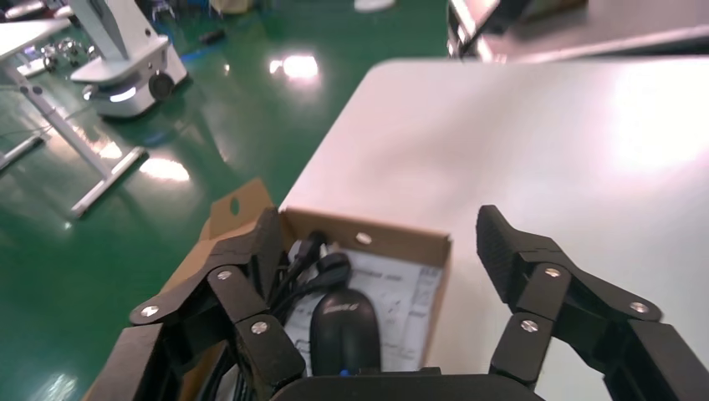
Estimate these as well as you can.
### From the camera, how far is the box wall at (368, 237)?
14.7 inches

### From the camera, how far is the mouse at (343, 322)?
12.2 inches

### From the camera, how far is the tabletop at (544, 150)?
17.7 inches

### From the camera, how far is pixel (93, 68)?
87.2 inches

### From the camera, how far is pixel (332, 347)?
11.8 inches

### From the camera, how far is pixel (373, 280)?
14.6 inches

### Tell me how far into the scene pixel (281, 167) sits, measured from the camera.
70.2 inches

### Calculate the distance from the box wall at (368, 237) to the mouse at (343, 322).
3.8 inches

